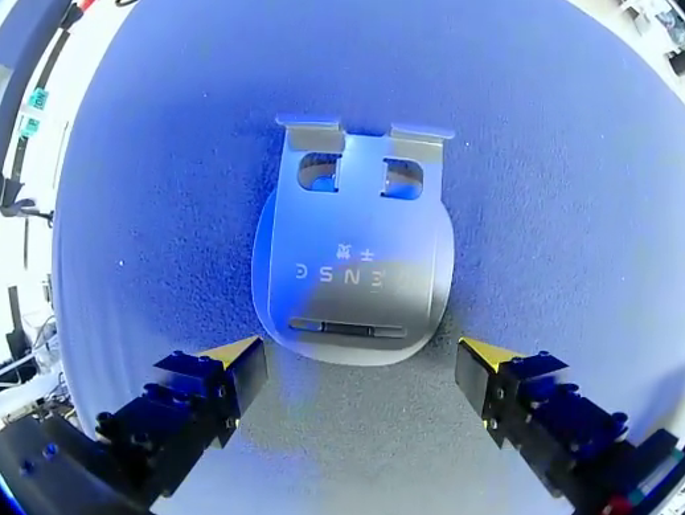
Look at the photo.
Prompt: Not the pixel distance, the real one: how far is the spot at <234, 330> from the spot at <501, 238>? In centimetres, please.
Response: 12.8 centimetres

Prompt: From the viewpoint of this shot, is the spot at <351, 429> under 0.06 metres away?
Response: no

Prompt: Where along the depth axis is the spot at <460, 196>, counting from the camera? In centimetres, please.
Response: 11.0 centimetres

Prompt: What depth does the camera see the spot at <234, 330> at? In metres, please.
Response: 0.119 metres

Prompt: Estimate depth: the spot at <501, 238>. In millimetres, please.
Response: 110 millimetres

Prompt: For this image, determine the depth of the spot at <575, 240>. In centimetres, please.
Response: 10.7 centimetres

